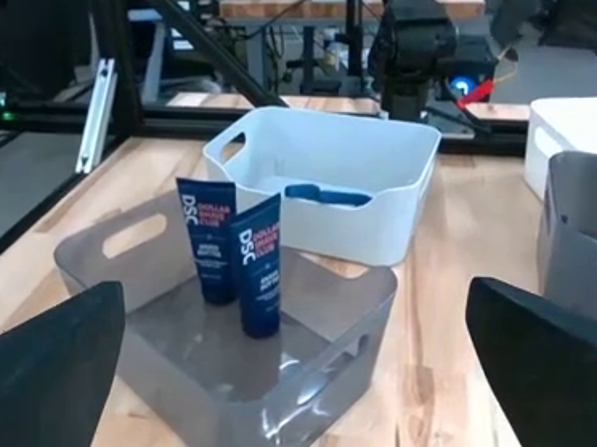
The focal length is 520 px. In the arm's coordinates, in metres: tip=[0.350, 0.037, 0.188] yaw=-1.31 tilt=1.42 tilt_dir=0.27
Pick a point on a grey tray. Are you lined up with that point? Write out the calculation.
Grey tray: at (249, 380)
Spot straight below the gripper: below the picture
Error right in the picture ≈ -0.032 m
Error up in the picture ≈ 0.162 m
Picture right, in the arm's axes = (cos(yaw), sin(yaw)) = (cos(-1.31), sin(-1.31)) = (0.258, -0.966)
Picture up, in the arm's axes = (-sin(yaw), cos(yaw)) = (0.966, 0.258)
Move = error right × picture right + error up × picture up = -0.032 × (0.258, -0.966) + 0.162 × (0.966, 0.258) = (0.148, 0.073) m
Target = tip + move = (0.350, 0.037) + (0.148, 0.073) = (0.498, 0.110) m
Length of the move = √(0.148² + 0.073²) = 0.165 m
Lined up (within 0.02 m)? 0.165 ≥ 0.02, so no
